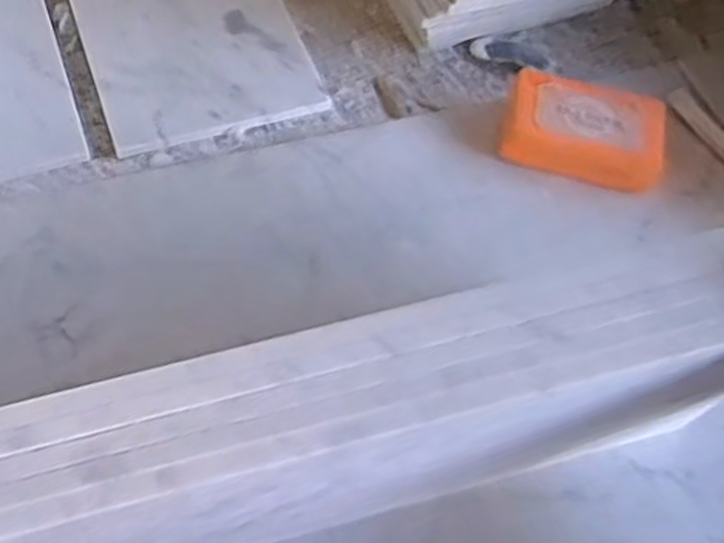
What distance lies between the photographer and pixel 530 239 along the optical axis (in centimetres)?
56.7

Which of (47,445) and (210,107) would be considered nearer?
(47,445)

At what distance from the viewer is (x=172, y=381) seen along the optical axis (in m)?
0.325

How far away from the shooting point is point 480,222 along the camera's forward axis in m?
0.566

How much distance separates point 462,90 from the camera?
63.2 centimetres

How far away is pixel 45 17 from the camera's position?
0.597m

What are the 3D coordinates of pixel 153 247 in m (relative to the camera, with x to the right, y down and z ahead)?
(-0.129, -0.015, 0.518)

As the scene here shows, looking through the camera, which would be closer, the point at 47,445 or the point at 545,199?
the point at 47,445

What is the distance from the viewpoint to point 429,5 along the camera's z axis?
60.5cm

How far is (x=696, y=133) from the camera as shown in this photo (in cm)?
62.4

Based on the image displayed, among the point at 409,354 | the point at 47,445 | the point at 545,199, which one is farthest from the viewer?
the point at 545,199

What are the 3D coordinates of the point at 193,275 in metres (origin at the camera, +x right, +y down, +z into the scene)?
(-0.103, 0.002, 0.514)

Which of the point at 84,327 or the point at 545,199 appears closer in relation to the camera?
the point at 84,327

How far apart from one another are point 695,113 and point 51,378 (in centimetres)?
45.4

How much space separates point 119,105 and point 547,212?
0.287 metres

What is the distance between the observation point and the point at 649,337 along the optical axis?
0.373m

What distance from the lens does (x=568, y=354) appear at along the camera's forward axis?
0.365m

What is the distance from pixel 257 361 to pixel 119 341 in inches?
7.14

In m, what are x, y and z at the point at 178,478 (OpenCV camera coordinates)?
(-0.067, 0.074, 0.311)

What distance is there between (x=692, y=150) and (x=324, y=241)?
0.257 m

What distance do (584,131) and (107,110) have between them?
1.024ft

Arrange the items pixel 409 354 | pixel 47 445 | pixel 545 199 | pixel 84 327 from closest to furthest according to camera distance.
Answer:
pixel 47 445 → pixel 409 354 → pixel 84 327 → pixel 545 199

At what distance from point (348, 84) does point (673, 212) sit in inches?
8.78
